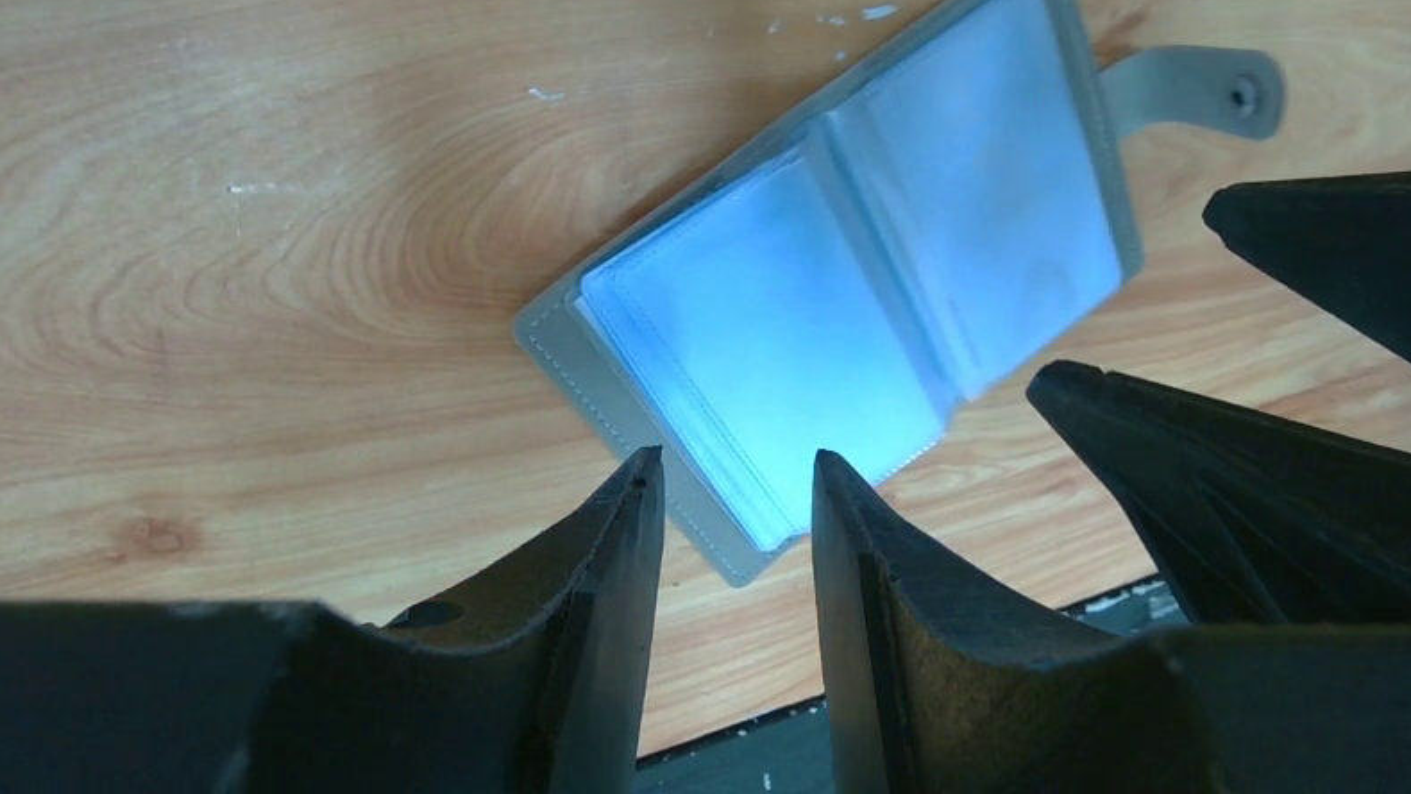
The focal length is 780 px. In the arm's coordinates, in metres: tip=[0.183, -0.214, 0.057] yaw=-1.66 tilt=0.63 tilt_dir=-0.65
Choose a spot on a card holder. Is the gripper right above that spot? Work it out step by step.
Card holder: at (900, 240)
Spot straight below the gripper: (673, 385)
Error right in the picture ~ 0.059 m
Error up in the picture ~ 0.032 m
Picture right, in the arm's axes = (cos(yaw), sin(yaw)) = (cos(-1.66), sin(-1.66)) = (-0.089, -0.996)
Picture up, in the arm's axes = (-sin(yaw), cos(yaw)) = (0.996, -0.089)
Move = error right * picture right + error up * picture up = 0.059 * (-0.089, -0.996) + 0.032 * (0.996, -0.089) = (0.027, -0.062) m
Target = tip + move = (0.183, -0.214) + (0.027, -0.062) = (0.210, -0.276) m
Length of the move = sqrt(0.027**2 + (-0.062)**2) = 0.068 m
Lined up (within 0.02 m)? 0.068 >= 0.02, so no
